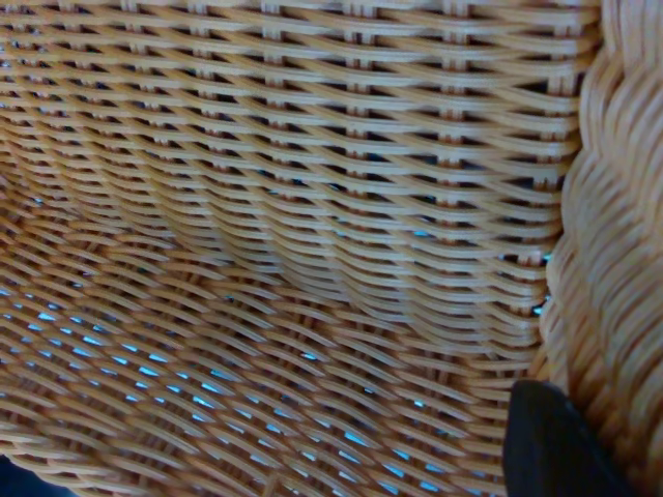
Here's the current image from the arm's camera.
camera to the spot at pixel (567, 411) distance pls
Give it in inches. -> about 4.0 in
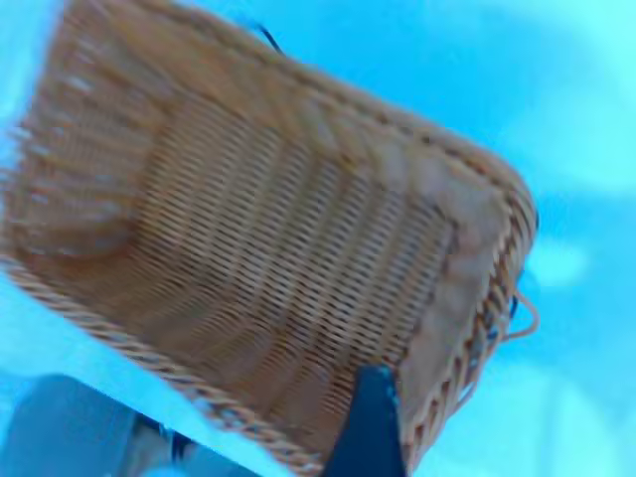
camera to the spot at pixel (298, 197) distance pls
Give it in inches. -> about 17.1 in
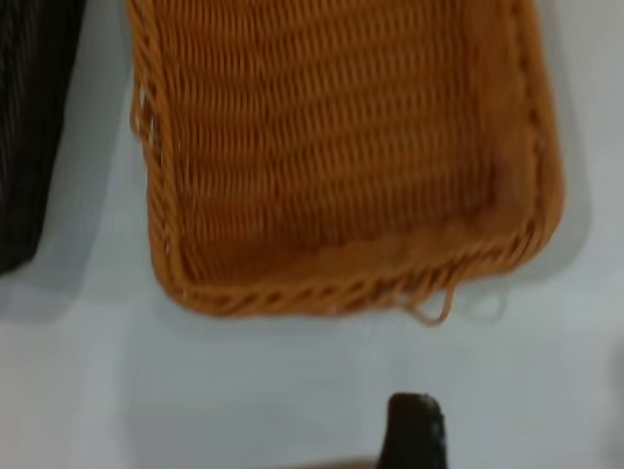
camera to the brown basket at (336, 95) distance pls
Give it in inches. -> about 18.6 in
